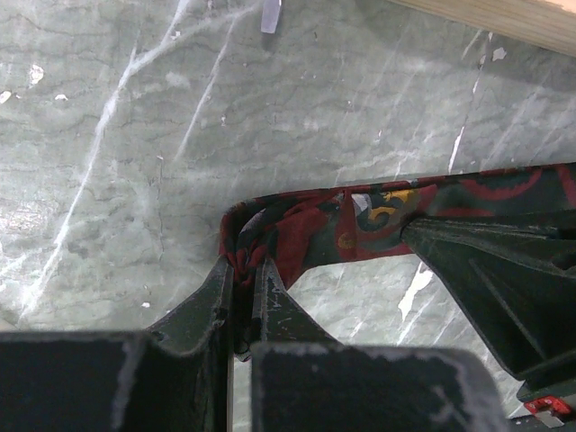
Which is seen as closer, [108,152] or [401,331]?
[108,152]

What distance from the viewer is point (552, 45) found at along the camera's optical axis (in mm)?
197

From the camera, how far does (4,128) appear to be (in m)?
0.130

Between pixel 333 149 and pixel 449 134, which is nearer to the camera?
pixel 333 149

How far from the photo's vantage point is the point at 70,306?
16.0 centimetres

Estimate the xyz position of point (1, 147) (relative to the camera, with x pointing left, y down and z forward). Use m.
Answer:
(0.102, -0.025, 0.132)

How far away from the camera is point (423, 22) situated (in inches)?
6.93

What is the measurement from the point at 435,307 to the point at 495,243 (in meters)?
0.096

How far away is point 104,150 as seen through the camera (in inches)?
5.70

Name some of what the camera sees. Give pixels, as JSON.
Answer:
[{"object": "maroon tie", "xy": [354, 216]}]

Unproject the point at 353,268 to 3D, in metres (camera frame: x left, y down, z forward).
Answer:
(-0.035, 0.028, 0.210)

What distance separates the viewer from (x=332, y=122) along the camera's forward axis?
17.7cm

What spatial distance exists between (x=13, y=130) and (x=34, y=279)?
0.195 ft

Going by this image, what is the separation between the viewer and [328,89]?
0.170 metres

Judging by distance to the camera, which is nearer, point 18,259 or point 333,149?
point 18,259

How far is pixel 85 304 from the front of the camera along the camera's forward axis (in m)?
0.162

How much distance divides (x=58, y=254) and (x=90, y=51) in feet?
0.260

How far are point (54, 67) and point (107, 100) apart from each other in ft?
0.065
